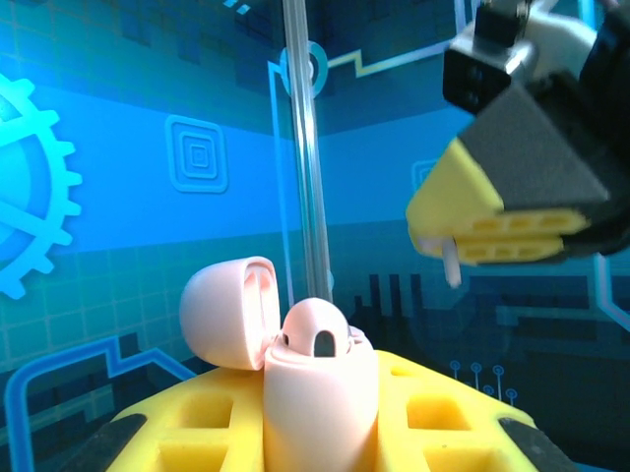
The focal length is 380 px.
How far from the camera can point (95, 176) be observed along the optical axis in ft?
1.532

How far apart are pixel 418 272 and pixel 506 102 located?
60.2cm

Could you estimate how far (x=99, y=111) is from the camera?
477 millimetres

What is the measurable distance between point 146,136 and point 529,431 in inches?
22.26

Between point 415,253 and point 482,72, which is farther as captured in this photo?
point 415,253

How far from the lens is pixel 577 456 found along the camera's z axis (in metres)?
0.607

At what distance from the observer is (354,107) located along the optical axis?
0.766 m

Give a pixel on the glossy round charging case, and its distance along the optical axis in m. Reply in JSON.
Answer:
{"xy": [317, 392], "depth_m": 0.058}

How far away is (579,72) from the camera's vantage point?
17.1cm

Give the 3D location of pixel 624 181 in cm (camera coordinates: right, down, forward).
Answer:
(10.8, -1.9, 13.2)

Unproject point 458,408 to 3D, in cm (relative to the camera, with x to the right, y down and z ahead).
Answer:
(2.5, 3.0, 6.6)

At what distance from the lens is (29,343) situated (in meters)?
0.397

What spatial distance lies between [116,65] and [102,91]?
0.045 metres

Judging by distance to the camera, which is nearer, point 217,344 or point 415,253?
point 217,344

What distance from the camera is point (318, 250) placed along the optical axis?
0.815 meters

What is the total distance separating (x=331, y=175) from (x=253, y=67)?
0.259m

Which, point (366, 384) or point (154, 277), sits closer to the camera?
point (366, 384)

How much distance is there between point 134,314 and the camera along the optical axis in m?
0.497
